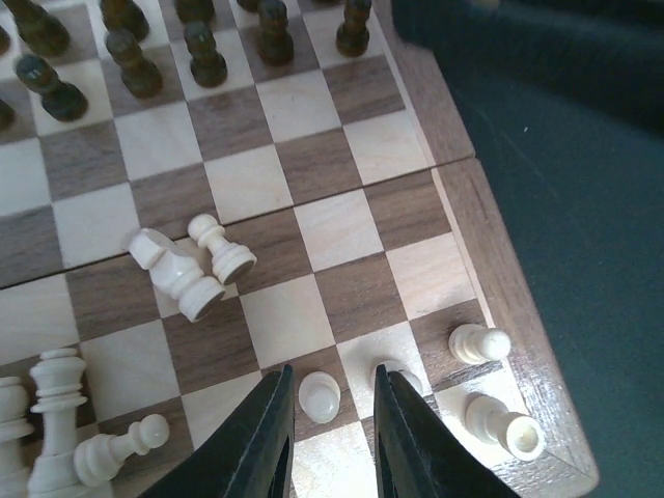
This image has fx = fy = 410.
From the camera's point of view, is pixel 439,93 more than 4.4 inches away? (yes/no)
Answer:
Yes.
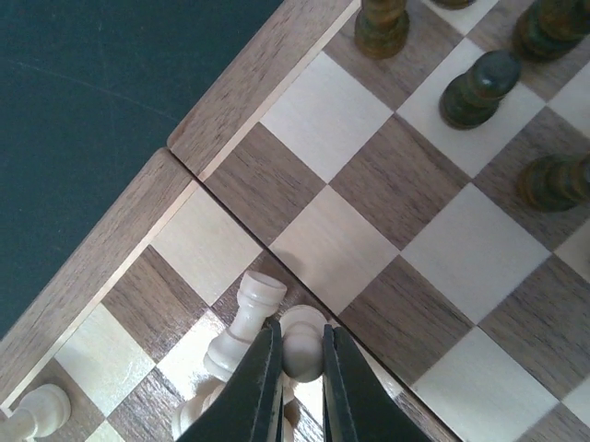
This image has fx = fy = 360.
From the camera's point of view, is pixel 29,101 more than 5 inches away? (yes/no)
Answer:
Yes.
